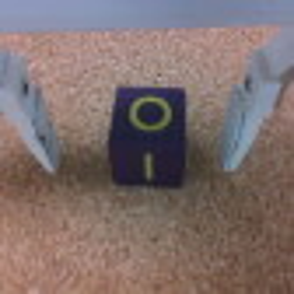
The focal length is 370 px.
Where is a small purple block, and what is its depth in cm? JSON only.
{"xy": [148, 141], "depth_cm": 16.0}
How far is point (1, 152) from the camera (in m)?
0.20
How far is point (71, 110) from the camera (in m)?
0.22
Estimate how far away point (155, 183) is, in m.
0.18
